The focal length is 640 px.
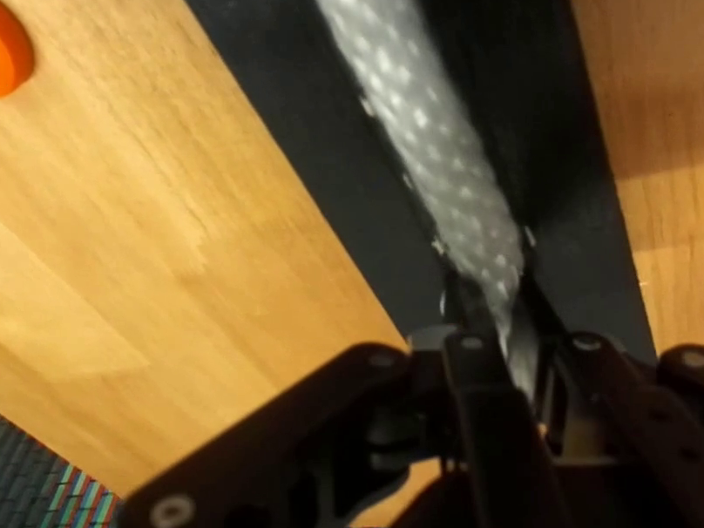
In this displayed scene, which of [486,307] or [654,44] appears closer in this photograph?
[486,307]

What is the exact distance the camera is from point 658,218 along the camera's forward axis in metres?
0.217

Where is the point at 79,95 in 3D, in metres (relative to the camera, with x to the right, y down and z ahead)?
(-0.093, -0.058, 0.221)

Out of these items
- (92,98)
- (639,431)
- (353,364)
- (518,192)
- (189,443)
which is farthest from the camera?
(189,443)

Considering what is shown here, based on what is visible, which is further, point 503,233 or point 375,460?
point 503,233

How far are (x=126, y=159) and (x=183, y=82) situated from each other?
46 millimetres

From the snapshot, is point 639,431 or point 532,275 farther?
point 532,275

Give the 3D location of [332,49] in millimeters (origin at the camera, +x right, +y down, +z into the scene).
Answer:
(-4, -43, 126)

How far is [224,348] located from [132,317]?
0.046m

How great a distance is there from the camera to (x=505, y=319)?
0.159 metres

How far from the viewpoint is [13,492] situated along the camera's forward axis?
1131 millimetres

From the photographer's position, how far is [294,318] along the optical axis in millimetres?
297

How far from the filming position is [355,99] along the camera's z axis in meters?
0.135

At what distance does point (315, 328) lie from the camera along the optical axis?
29.9 centimetres

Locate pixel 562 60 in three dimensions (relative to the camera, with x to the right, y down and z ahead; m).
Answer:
(0.041, -0.039, 0.121)

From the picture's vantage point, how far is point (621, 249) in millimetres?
153

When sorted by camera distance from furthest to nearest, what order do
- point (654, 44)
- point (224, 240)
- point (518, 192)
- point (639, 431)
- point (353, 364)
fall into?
point (224, 240), point (654, 44), point (518, 192), point (353, 364), point (639, 431)

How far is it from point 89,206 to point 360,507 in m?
0.193

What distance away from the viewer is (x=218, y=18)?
0.418 ft

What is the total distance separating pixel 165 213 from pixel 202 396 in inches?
5.68

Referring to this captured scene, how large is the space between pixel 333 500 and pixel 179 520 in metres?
0.032

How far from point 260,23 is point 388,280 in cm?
7.6

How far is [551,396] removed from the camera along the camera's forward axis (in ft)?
0.433
